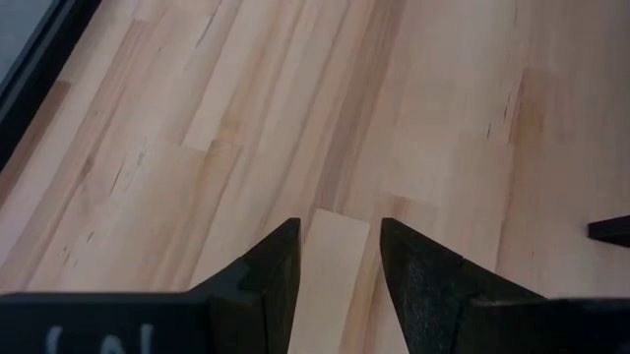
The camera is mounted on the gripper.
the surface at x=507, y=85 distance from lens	266 mm.
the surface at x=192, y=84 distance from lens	274 mm.
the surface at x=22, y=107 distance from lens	261 mm.
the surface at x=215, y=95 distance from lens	271 mm.
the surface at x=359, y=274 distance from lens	228 mm.
